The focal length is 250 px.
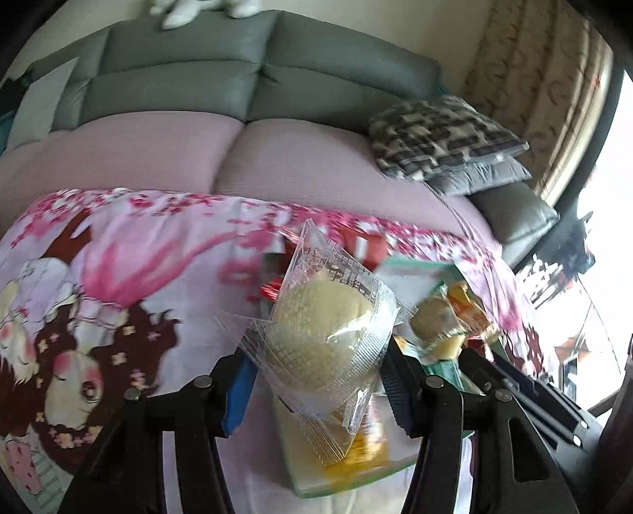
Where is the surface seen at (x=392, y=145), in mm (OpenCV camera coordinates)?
(189, -282, 555)

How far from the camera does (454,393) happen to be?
0.06 meters

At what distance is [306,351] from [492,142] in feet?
2.14

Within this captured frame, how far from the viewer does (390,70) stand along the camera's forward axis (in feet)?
2.59

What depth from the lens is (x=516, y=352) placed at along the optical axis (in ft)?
0.93

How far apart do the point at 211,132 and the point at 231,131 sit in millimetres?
103

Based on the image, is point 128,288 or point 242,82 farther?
point 242,82

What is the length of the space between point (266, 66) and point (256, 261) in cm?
86.5

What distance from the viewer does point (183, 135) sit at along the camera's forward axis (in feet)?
1.69

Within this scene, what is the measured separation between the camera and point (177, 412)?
0.178 feet

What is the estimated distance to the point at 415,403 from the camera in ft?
0.21

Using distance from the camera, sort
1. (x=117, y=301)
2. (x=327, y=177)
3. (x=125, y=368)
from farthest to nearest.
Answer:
1. (x=327, y=177)
2. (x=117, y=301)
3. (x=125, y=368)

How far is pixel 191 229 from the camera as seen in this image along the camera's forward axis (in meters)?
0.29

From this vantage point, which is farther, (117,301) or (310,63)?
(310,63)

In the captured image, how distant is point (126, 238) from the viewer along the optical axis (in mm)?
243

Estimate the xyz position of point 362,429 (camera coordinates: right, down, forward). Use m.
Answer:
(0.031, 0.113, 0.133)

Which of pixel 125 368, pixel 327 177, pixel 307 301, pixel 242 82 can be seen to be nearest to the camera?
pixel 307 301

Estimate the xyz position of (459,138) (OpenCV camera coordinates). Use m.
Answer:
(0.349, -0.297, 0.486)

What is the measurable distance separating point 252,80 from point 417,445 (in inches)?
41.73

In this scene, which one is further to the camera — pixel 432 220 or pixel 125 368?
pixel 432 220

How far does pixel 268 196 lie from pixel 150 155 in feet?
1.01

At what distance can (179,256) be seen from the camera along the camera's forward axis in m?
0.25

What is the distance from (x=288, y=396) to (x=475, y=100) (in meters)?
1.59
